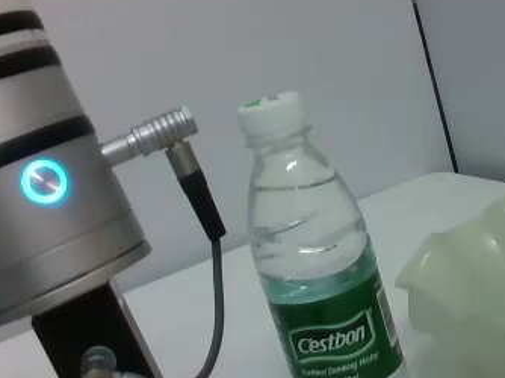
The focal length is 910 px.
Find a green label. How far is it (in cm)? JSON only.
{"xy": [339, 340], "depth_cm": 45.1}
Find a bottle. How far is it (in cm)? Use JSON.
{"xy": [313, 251], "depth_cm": 44.1}
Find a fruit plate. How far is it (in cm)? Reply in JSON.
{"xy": [484, 281], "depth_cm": 55.5}
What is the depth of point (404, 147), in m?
0.934
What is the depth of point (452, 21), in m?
0.859
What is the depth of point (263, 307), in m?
0.700
